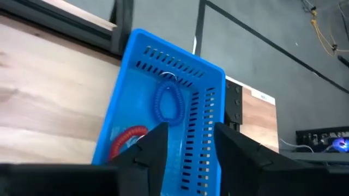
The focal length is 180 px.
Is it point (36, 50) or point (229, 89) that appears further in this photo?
point (229, 89)

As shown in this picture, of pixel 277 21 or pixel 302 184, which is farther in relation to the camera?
pixel 277 21

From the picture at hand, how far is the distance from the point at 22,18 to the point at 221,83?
21.0 centimetres

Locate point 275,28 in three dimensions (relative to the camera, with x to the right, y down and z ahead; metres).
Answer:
(1.290, -0.918, 2.257)

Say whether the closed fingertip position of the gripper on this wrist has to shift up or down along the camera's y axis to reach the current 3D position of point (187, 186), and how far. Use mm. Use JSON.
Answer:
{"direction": "down", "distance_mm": 75}

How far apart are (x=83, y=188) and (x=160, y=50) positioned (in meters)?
0.161

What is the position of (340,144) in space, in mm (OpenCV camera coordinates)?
(1385, 373, 1479)

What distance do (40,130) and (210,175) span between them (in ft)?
0.532

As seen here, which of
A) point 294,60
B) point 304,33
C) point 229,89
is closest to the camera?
point 229,89

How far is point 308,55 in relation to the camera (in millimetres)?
2533

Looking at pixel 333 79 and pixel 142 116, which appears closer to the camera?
pixel 142 116

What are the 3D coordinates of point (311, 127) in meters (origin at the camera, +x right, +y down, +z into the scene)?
(1.587, 0.320, 2.044)

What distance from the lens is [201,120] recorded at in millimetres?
208

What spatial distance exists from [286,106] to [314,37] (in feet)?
5.852

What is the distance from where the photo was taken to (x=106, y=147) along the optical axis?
171mm

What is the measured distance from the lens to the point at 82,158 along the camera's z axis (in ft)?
0.546

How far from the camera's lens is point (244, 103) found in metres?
0.299

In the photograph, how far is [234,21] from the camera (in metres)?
1.840

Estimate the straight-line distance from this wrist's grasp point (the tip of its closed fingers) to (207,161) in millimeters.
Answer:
90

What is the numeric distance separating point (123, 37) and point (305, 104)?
8.230 ft

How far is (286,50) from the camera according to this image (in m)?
2.232

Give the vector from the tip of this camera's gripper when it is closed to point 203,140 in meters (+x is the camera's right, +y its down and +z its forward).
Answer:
(0.021, 0.026, 0.085)

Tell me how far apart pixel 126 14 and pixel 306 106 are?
8.333 feet

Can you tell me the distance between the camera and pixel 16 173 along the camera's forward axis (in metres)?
0.035

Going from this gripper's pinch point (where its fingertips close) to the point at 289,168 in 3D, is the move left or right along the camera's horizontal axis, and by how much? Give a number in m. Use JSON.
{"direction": "right", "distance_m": 0.021}

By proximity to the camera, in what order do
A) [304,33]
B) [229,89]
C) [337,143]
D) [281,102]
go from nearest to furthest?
[229,89] < [337,143] < [281,102] < [304,33]

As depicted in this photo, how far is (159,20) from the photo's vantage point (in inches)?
53.88
